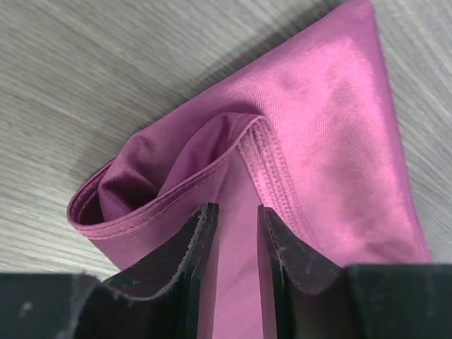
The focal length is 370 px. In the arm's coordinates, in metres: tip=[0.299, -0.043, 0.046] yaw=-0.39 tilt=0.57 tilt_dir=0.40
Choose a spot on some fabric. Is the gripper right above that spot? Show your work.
Fabric: at (295, 137)
Where the gripper would land: (219, 190)
Gap right in the image ≈ 0.045 m
Gap up in the image ≈ 0.013 m
Image right, in the arm's axes = (cos(yaw), sin(yaw)) = (cos(-0.39), sin(-0.39)) = (0.925, -0.380)
Image up, in the arm's axes = (-sin(yaw), cos(yaw)) = (0.380, 0.925)
Move = gap right × image right + gap up × image up = 0.045 × (0.925, -0.380) + 0.013 × (0.380, 0.925) = (0.047, -0.005) m
Target = tip + move = (0.299, -0.043) + (0.047, -0.005) = (0.346, -0.048) m
Distance to move = √(0.047² + (-0.005)²) = 0.047 m
Lined up (within 0.02 m)? 0.047 ≥ 0.02, so no
